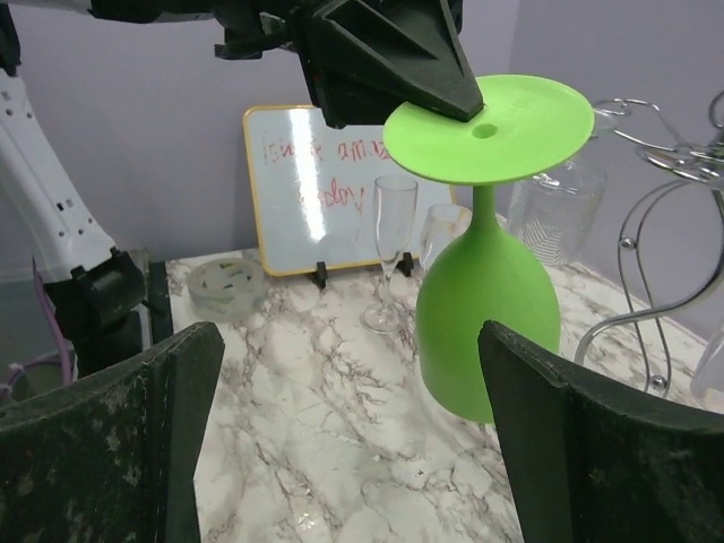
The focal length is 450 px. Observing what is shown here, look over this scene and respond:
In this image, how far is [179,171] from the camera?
2.448 ft

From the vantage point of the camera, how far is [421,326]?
0.25 meters

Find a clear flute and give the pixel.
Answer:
(395, 250)

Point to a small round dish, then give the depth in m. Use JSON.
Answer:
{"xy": [227, 284], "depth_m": 0.642}

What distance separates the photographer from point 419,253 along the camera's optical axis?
0.76 metres

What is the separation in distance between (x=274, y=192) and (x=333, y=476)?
17.53 inches

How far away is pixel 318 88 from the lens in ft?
0.74

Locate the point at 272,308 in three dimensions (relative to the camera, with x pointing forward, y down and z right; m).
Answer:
(0.663, 0.050, -0.140)

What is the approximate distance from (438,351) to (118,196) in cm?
68.6

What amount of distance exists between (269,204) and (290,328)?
0.21 meters

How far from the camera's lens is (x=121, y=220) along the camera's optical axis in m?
0.75

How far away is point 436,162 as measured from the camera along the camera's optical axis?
15.2 cm

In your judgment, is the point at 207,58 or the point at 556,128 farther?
the point at 207,58

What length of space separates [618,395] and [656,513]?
0.95 inches

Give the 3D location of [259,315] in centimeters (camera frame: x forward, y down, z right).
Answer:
(64.8, 5.9, -15.5)

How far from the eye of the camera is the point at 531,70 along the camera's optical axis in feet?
2.83

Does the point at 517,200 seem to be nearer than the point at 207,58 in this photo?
Yes

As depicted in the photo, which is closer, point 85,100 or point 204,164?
point 85,100

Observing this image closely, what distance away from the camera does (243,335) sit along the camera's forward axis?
61.0 centimetres
